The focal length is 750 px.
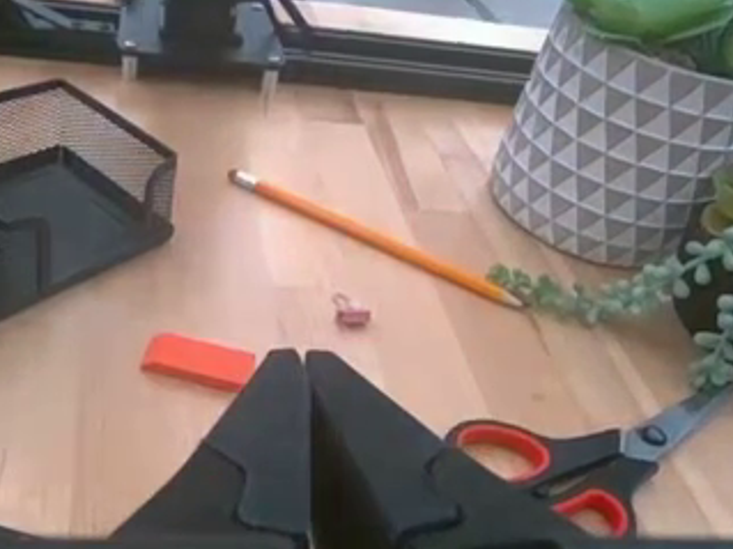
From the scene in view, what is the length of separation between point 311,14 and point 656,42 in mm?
354

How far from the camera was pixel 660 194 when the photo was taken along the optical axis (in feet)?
1.486

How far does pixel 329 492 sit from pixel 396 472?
1.6 centimetres

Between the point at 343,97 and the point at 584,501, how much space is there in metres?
0.368

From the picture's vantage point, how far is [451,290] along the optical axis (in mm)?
432

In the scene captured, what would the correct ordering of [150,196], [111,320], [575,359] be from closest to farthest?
[111,320], [150,196], [575,359]

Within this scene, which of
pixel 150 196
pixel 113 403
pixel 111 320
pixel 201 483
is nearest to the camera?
pixel 201 483

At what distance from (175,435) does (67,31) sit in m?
0.357

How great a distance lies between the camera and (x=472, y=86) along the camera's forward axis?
636mm

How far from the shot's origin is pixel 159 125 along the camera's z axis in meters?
0.493

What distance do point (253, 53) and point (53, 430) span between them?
0.356 m

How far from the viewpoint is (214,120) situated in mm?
516

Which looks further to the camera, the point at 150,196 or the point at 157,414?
the point at 150,196

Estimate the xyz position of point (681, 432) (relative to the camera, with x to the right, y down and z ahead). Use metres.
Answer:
(0.145, 0.075, 0.381)

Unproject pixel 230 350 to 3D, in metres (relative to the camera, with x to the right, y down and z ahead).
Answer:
(-0.063, 0.035, 0.339)

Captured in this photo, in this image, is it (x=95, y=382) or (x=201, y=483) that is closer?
(x=201, y=483)

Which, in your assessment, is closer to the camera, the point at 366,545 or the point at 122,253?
the point at 366,545

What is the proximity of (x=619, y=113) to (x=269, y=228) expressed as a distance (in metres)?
0.200

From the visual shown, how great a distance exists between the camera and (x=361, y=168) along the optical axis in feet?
1.682

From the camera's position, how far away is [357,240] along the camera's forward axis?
44.6 cm

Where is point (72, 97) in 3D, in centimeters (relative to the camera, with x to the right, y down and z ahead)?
(-16.6, -10.1, 39.9)

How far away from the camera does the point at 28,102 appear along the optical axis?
39.1cm

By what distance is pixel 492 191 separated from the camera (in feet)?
1.707
